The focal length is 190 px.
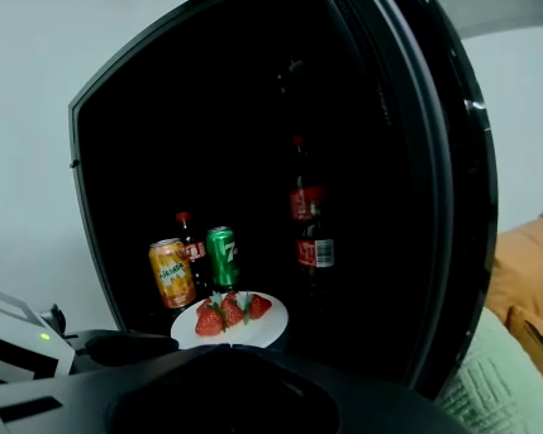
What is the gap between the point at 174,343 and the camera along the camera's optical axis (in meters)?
0.148

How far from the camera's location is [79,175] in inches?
6.86

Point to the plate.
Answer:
(257, 332)

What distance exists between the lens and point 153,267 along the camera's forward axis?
251 millimetres

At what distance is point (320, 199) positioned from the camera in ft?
0.803

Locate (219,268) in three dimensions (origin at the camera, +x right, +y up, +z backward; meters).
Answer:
(-0.096, -0.096, -0.336)

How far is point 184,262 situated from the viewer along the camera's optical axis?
276 millimetres

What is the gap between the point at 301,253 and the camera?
0.773 feet

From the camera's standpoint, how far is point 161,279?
0.820ft

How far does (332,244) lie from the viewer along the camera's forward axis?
220 millimetres

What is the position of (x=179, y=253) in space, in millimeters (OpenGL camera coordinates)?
(-143, -54, -269)
